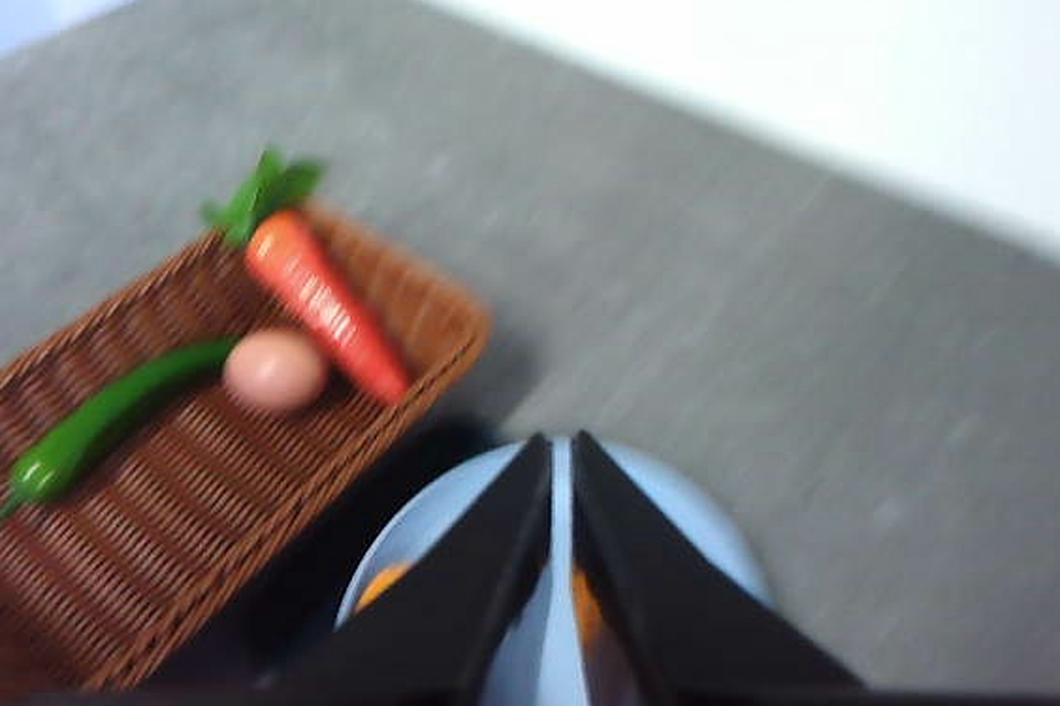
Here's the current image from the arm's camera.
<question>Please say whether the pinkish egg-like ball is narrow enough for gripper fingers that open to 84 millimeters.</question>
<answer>yes</answer>
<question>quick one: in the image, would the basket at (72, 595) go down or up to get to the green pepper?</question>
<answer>up</answer>
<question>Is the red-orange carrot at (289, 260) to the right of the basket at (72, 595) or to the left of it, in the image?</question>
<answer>right</answer>
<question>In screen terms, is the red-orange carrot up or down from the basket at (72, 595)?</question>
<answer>up</answer>
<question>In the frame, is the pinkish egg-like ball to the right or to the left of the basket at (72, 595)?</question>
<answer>right</answer>
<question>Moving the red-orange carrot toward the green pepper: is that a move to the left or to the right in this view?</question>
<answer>left</answer>
